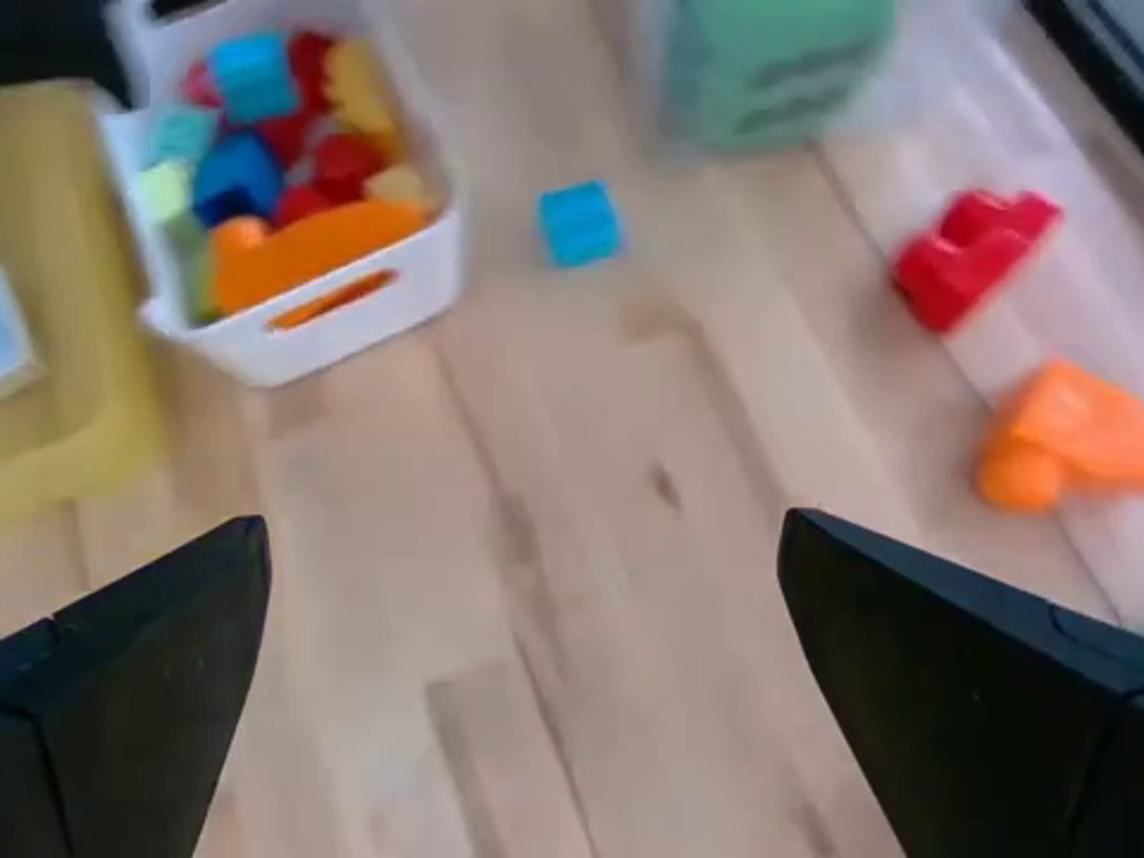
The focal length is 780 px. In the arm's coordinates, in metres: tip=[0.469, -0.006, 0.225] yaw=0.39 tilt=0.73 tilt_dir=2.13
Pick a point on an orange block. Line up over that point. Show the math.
Orange block: at (1080, 439)
Spot straight below the gripper: (580, 660)
Gap right in the image ≈ 0.198 m
Gap up in the image ≈ 0.080 m
Image right, in the arm's axes = (cos(yaw), sin(yaw)) = (cos(0.39), sin(0.39)) = (0.925, 0.380)
Image up, in the arm's axes = (-sin(yaw), cos(yaw)) = (-0.380, 0.925)
Move = gap right × image right + gap up × image up = 0.198 × (0.925, 0.380) + 0.080 × (-0.380, 0.925) = (0.153, 0.149) m
Target = tip + move = (0.469, -0.006) + (0.153, 0.149) = (0.622, 0.143) m
Length of the move = √(0.153² + 0.149²) = 0.214 m
Lined up before the move (within 0.02 m)? 0.214 ≥ 0.02, so no
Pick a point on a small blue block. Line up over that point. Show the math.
Small blue block: at (577, 218)
Spot straight below the gripper: (580, 660)
Gap right in the image ≈ 0.008 m
Gap up in the image ≈ 0.197 m
Image right, in the arm's axes = (cos(yaw), sin(yaw)) = (cos(0.39), sin(0.39)) = (0.925, 0.380)
Image up, in the arm's axes = (-sin(yaw), cos(yaw)) = (-0.380, 0.925)
Move = gap right × image right + gap up × image up = 0.008 × (0.925, 0.380) + 0.197 × (-0.380, 0.925) = (-0.067, 0.185) m
Target = tip + move = (0.469, -0.006) + (-0.067, 0.185) = (0.402, 0.179) m
Length of the move = √((-0.067)² + 0.185²) = 0.197 m
Lined up before the move (within 0.02 m)? 0.197 ≥ 0.02, so no
